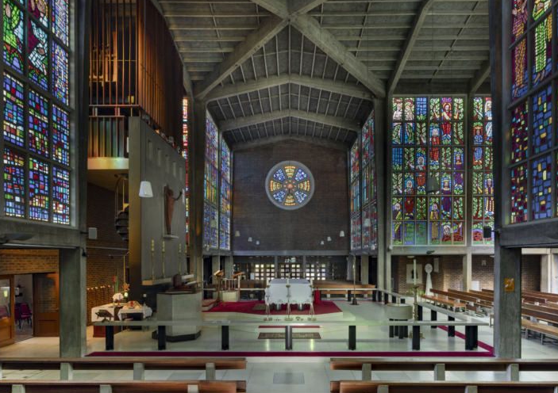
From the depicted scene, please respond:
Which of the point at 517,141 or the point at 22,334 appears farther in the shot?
the point at 22,334

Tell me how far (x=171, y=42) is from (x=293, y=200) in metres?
14.5

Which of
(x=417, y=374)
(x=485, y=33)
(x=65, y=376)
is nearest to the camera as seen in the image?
(x=65, y=376)

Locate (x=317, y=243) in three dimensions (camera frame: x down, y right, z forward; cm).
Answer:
(293, 242, 2644)

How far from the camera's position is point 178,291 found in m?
9.54

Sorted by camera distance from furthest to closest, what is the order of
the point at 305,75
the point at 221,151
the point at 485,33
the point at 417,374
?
the point at 221,151, the point at 305,75, the point at 485,33, the point at 417,374

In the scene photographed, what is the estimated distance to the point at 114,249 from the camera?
43.6 feet

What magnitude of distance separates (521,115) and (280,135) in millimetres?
20300

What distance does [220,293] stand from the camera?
635 inches

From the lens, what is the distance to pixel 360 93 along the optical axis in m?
18.4

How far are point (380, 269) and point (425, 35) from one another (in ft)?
29.7

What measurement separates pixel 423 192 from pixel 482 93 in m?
4.71

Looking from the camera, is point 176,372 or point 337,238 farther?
point 337,238

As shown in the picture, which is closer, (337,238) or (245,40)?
(245,40)

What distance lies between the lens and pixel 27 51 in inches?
251

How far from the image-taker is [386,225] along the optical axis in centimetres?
1741

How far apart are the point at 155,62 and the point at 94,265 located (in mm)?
5952

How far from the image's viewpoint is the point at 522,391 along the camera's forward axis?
13.1 ft

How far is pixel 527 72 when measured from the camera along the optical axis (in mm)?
6922

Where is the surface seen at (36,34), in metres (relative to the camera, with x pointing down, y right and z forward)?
(-2.53, -3.79, 6.78)

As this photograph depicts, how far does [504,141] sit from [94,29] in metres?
10.1

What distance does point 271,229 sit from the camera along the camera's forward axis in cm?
2652

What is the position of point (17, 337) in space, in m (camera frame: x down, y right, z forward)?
(3.36, -6.20, 10.28)
